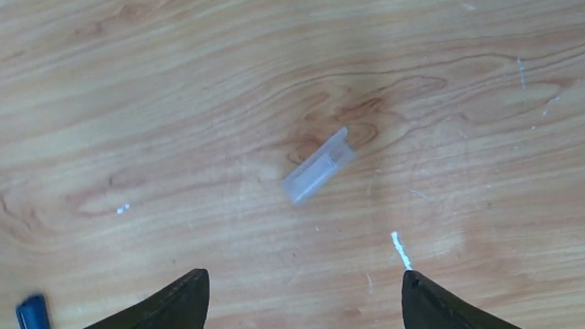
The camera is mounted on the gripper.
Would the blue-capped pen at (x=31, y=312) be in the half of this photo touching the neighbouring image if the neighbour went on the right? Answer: no
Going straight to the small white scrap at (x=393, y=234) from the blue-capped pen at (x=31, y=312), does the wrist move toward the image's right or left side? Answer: right
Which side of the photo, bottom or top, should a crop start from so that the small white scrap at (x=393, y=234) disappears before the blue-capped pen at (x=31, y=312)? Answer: top
